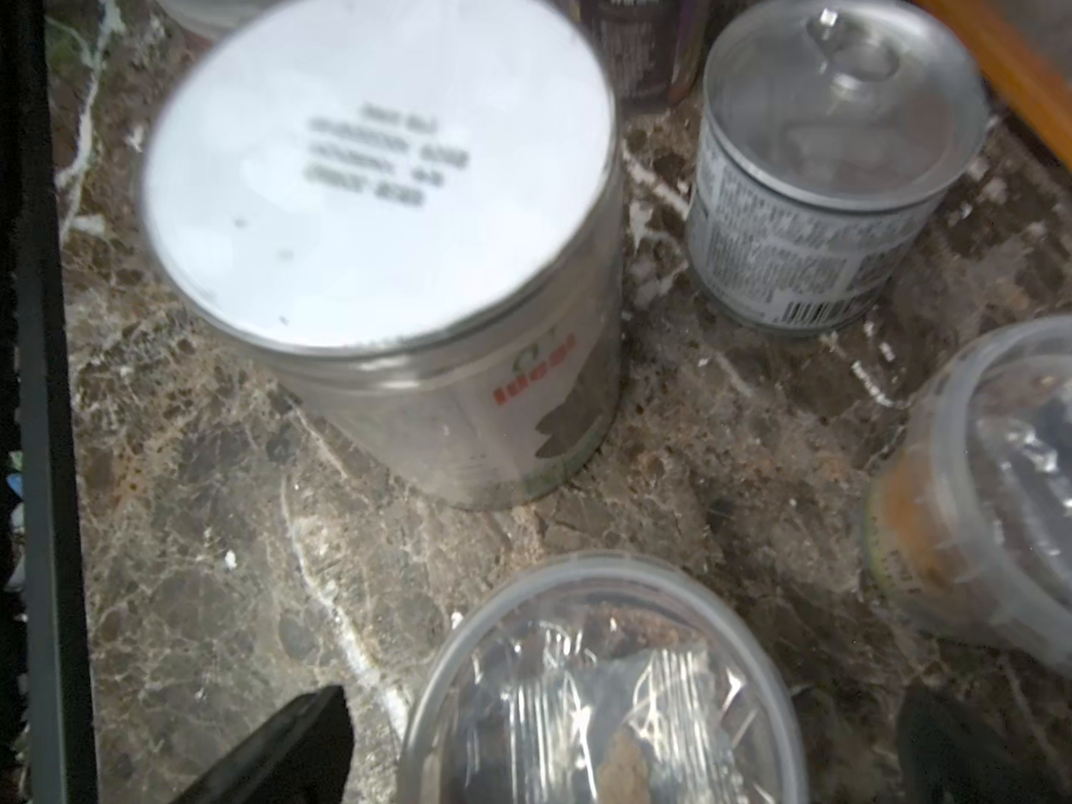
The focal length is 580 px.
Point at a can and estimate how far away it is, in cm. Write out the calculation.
Location: (843, 90)
Opposite edges: (705, 79), (920, 228)
Size in the image = √((920 - 705)² + (228 - 79)²) = 262 px
Physical size ≈ 6.8 cm
Depth = focal length · physical size / size in the image = 580 · 6.8 / 262 = 15.1 cm
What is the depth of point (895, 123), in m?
0.154
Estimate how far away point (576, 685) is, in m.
0.103
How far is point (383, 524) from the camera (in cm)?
17.4
